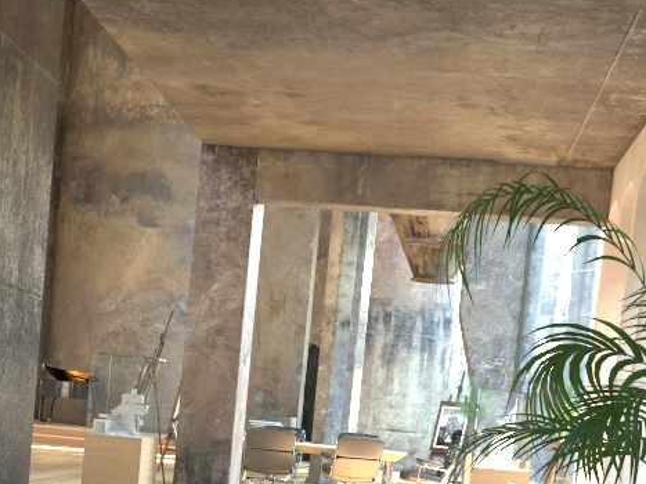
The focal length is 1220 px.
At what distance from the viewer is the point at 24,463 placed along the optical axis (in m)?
6.30

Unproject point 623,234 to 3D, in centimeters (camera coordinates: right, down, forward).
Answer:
(75, -1, 316)

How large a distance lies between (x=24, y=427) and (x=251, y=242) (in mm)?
7038

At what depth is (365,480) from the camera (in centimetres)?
1506

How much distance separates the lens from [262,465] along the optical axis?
1498cm

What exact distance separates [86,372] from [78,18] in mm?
8087

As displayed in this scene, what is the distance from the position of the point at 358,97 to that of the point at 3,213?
17.9 ft

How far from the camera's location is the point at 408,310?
26.3 meters

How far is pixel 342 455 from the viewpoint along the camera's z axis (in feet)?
48.6

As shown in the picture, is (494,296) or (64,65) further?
(64,65)

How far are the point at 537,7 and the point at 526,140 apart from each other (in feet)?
12.1

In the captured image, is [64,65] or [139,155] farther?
[64,65]

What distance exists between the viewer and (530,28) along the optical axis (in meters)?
8.77

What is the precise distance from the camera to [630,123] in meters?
11.1

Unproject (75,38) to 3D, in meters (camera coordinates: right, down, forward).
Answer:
(-5.67, -4.54, 29.12)

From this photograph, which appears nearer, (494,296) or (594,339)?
(594,339)

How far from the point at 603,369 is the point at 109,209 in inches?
656

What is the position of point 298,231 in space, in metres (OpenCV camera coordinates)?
(-0.41, -0.15, 20.21)

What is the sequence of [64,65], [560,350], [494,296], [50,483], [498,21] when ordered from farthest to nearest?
1. [64,65]
2. [494,296]
3. [50,483]
4. [498,21]
5. [560,350]

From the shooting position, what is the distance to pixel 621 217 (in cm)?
1191

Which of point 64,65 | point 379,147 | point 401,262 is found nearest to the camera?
point 379,147

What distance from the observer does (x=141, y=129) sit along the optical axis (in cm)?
2744

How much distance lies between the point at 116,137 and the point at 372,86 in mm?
17754
